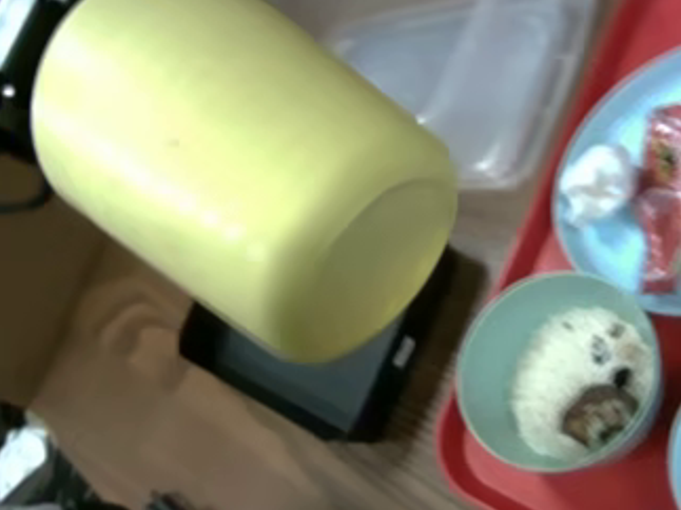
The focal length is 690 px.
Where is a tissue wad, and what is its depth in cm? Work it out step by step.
Position in the image: (593, 182)
Edge pixels: (561, 210), (629, 161)
Span in the image = sqrt((629 - 561)^2 + (210 - 161)^2) = 84 px
Physical span ≈ 5.2 cm
Distance = focal length * physical span / span in the image = 690 * 5.2 / 84 = 42.7 cm
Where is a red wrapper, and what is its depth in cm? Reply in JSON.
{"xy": [675, 180], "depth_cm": 41.4}
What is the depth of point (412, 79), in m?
0.635
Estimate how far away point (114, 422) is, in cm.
78.7
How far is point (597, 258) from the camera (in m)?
0.436
